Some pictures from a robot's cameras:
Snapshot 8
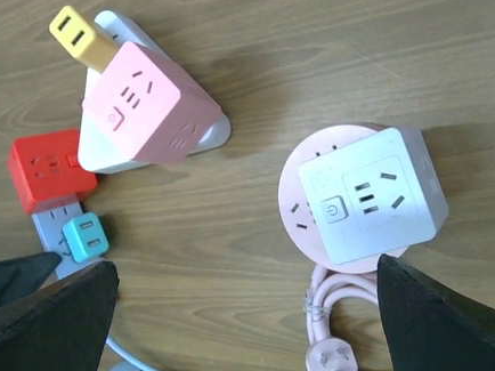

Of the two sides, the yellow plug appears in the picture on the left.
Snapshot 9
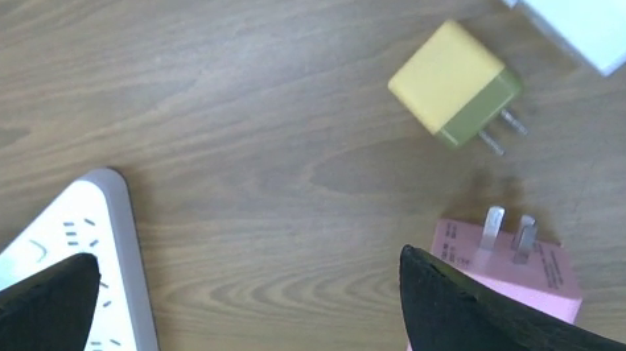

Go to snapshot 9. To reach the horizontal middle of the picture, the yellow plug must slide left.
